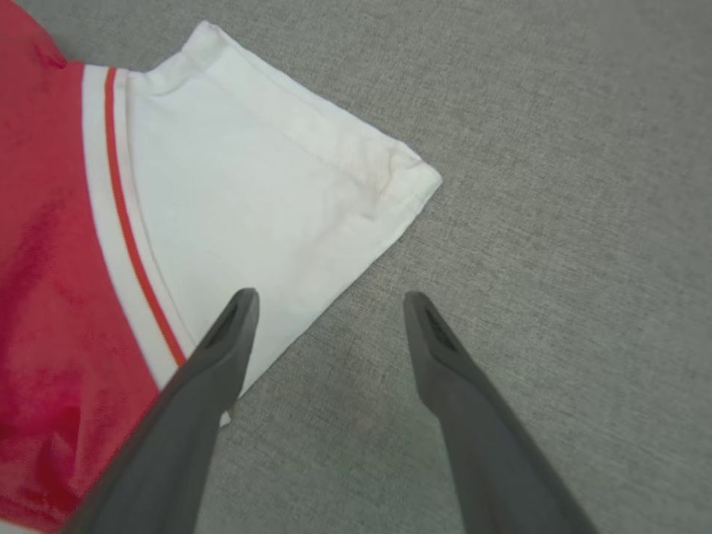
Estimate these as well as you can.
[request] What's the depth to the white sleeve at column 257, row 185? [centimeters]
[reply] ~14 cm
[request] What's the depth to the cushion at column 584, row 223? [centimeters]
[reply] ~15 cm
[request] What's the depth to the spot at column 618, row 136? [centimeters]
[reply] ~16 cm
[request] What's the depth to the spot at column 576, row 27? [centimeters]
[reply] ~17 cm
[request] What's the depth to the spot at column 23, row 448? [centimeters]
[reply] ~10 cm
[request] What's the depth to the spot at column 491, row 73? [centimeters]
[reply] ~16 cm
